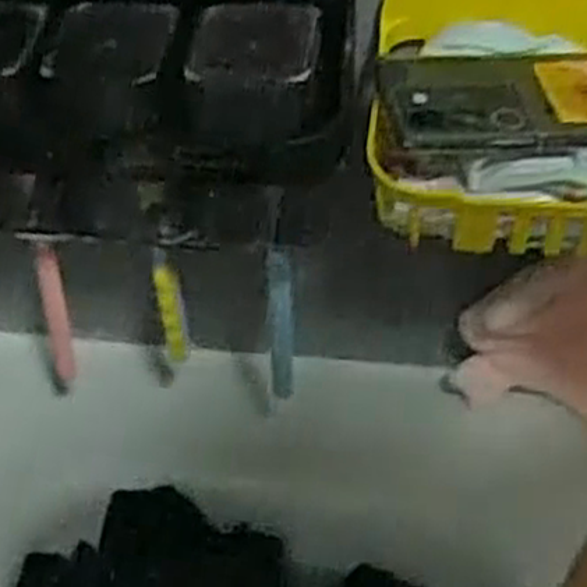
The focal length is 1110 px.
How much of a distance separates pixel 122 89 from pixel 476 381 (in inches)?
13.77

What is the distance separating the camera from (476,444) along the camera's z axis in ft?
2.514

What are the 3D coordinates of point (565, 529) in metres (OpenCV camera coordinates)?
(0.175, 0.153, 0.759)

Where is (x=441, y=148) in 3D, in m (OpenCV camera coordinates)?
(0.073, -0.072, 0.562)

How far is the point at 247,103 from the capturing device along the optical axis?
554 mm

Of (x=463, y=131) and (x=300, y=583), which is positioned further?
(x=300, y=583)

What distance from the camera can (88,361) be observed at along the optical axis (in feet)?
2.648

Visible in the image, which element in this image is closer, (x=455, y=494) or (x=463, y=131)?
(x=463, y=131)

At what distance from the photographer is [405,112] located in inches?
22.07

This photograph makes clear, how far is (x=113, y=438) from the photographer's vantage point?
777 mm

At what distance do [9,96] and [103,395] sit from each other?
0.309 meters

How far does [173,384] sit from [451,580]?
230 mm

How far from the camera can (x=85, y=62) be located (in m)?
0.539

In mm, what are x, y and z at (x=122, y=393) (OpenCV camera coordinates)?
(-124, 73, 798)

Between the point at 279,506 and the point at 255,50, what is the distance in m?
0.334

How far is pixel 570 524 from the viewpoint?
29.88 inches

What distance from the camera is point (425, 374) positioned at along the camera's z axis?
0.801 m

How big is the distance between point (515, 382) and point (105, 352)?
289mm

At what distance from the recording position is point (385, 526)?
29.63 inches

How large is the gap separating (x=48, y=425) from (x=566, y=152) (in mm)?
413
